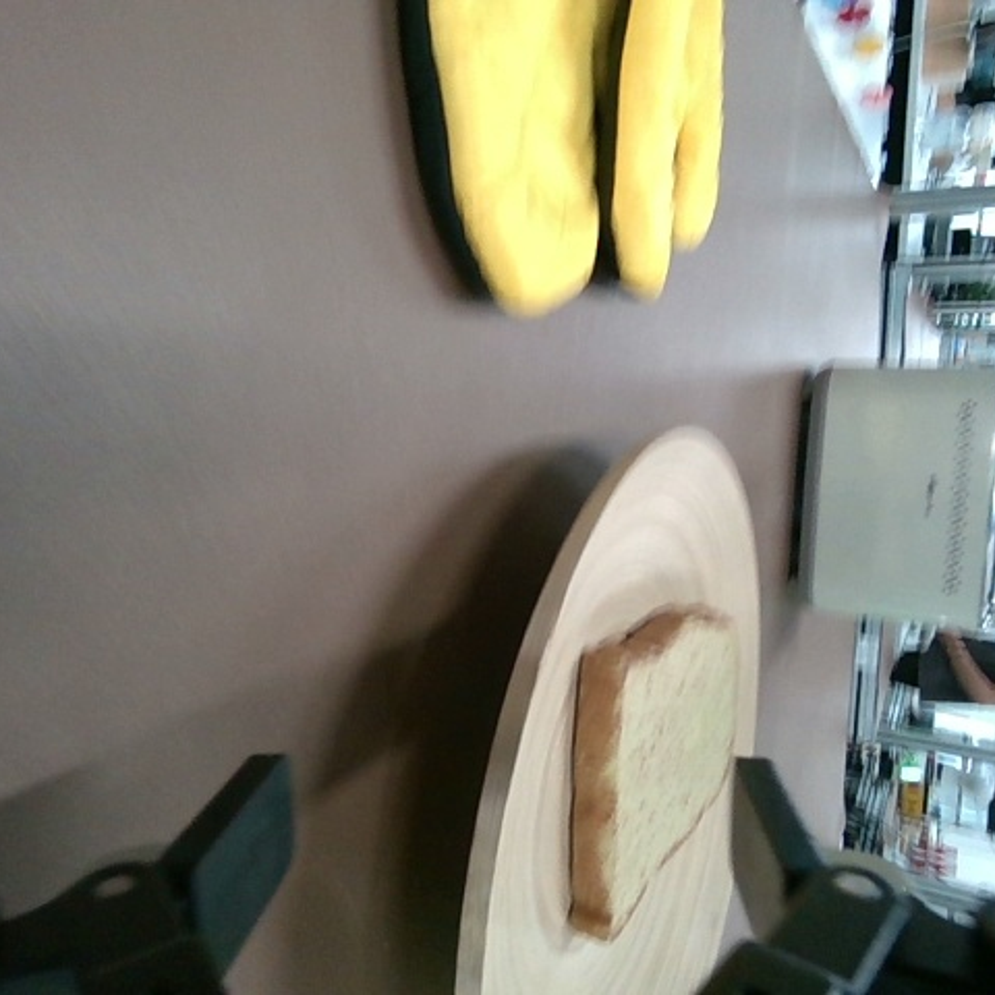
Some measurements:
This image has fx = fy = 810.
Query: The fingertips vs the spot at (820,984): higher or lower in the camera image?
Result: higher
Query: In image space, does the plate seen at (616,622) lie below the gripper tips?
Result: no
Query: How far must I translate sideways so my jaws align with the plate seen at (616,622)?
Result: right by 3.1 cm
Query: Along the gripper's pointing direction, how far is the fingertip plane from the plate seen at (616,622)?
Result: ~15.3 cm
